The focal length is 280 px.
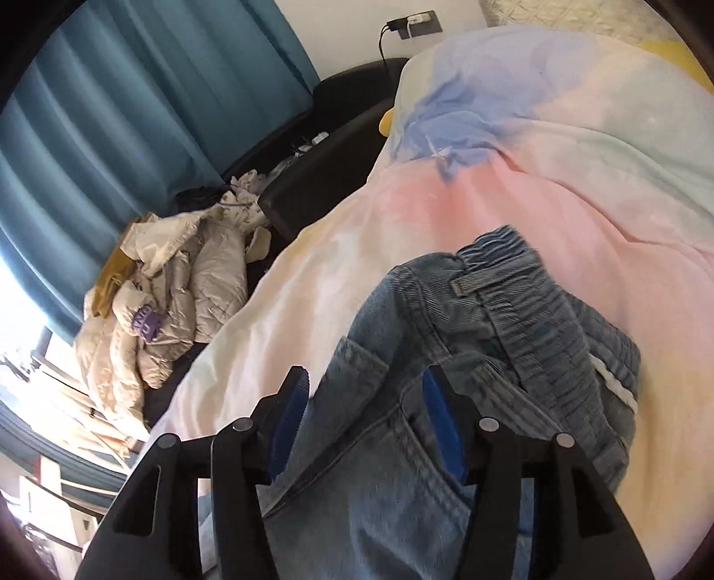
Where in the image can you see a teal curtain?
(133,111)

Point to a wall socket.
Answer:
[415,28]

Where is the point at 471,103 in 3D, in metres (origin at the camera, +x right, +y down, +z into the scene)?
(0.155, -0.279, 0.294)

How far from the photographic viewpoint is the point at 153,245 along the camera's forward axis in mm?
591

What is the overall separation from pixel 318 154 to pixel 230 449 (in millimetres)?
621

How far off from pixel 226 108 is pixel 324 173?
0.802 metres

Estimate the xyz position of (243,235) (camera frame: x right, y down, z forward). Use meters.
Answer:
(-0.346, -0.186, 0.728)

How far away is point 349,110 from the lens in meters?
0.927

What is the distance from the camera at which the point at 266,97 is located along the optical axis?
954 millimetres

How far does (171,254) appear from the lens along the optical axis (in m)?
0.597

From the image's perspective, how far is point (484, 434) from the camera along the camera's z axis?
0.219ft

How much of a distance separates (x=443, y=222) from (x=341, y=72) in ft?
3.455

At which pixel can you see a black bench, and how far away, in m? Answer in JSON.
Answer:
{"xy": [335, 133], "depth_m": 0.581}

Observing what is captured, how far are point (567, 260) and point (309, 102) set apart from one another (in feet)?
4.586

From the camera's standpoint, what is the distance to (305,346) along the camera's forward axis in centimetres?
24.3

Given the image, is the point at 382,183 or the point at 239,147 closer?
the point at 382,183

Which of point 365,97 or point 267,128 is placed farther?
point 267,128

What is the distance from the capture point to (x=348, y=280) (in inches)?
10.26

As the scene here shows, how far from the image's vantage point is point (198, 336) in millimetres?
658

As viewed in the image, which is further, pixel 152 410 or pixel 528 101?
pixel 152 410

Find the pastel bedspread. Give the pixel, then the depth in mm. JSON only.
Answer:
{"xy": [557, 188], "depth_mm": 210}
